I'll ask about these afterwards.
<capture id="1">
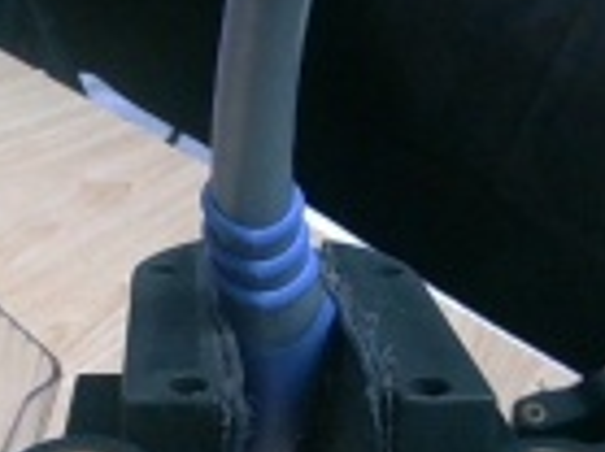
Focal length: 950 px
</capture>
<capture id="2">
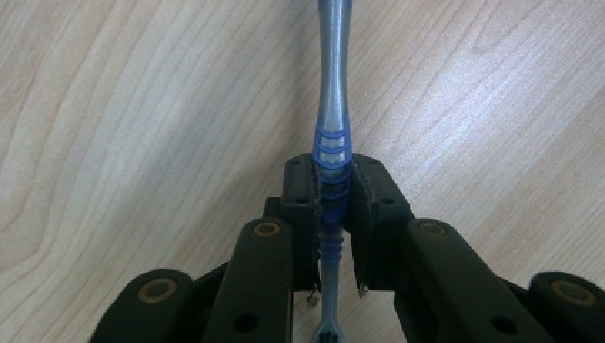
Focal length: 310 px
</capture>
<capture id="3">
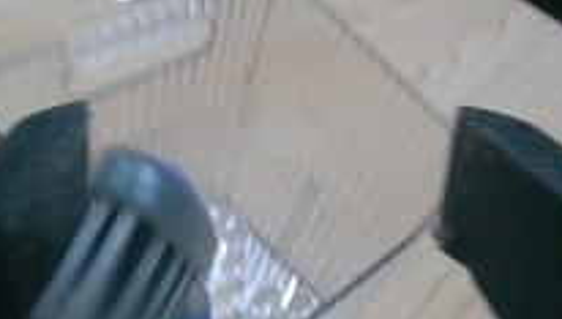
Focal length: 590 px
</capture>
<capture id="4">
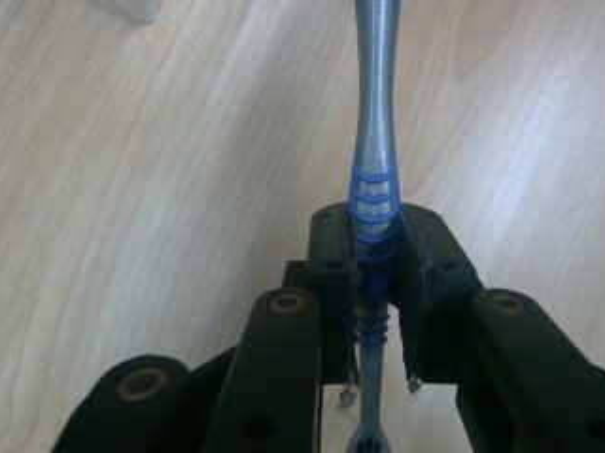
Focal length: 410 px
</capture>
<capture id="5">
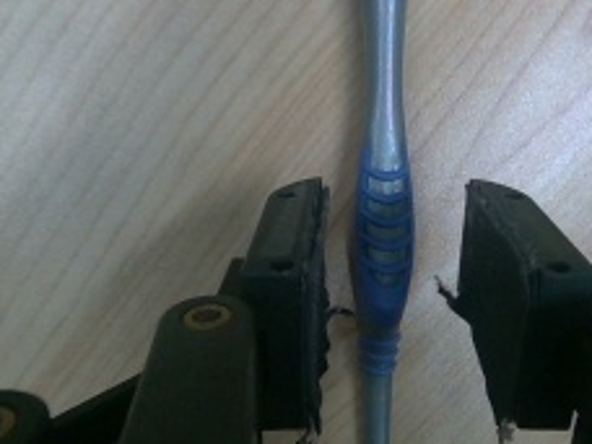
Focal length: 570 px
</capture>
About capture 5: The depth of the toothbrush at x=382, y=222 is 10.9 cm.
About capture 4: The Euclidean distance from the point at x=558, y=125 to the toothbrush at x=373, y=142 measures 14.0 cm.
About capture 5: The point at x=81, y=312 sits 12.9 cm from the camera.
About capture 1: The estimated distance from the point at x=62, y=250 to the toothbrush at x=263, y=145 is 40.5 cm.
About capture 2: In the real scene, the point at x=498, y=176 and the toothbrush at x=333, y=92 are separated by 8.4 cm, point to point.
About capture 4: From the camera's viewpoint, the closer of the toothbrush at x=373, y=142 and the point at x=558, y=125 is the toothbrush at x=373, y=142.
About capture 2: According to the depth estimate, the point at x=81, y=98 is 12.3 cm from the camera.
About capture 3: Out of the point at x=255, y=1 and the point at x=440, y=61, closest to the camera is the point at x=255, y=1.
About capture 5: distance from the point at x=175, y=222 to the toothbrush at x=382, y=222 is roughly 4.7 cm
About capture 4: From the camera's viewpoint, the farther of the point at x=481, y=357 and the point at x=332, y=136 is the point at x=332, y=136.
